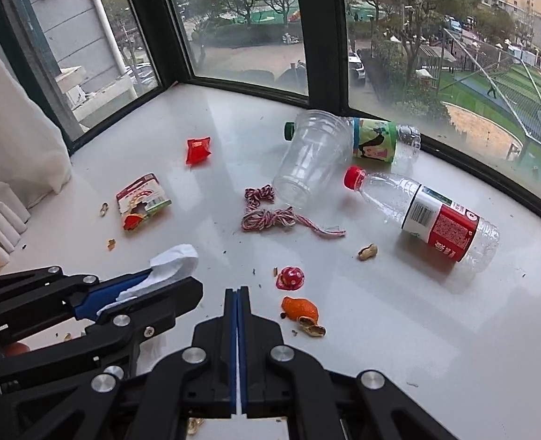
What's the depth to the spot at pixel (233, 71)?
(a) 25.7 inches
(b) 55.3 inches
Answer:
(a) 25.7 inches
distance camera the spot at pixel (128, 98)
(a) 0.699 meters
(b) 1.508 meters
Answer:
(a) 0.699 meters
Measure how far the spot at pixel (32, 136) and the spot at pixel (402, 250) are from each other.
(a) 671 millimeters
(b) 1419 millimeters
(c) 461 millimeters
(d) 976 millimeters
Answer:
(a) 671 millimeters
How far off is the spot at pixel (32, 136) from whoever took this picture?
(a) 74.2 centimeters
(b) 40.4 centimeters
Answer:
(b) 40.4 centimeters
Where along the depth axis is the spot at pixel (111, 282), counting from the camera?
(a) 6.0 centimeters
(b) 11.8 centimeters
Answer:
(b) 11.8 centimeters
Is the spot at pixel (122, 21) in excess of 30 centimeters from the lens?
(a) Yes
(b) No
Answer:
(a) Yes
